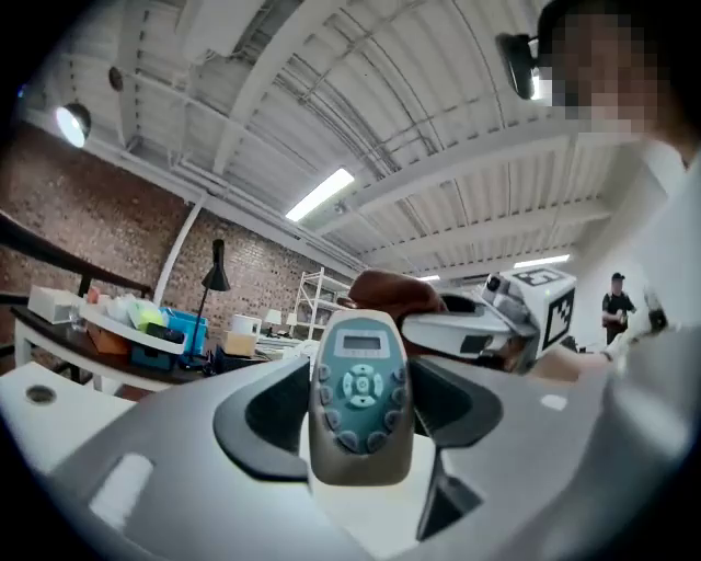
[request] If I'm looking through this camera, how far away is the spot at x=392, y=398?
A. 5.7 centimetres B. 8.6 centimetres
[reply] B. 8.6 centimetres
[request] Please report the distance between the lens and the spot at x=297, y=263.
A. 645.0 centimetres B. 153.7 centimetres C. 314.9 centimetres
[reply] C. 314.9 centimetres
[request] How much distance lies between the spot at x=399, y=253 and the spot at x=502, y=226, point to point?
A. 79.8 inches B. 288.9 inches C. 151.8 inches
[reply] A. 79.8 inches
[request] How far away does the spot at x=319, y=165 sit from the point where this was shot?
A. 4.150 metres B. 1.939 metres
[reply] B. 1.939 metres
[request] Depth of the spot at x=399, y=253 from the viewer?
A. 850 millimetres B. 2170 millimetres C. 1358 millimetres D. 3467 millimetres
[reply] D. 3467 millimetres
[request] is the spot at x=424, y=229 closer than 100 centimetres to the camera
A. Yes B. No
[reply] B. No
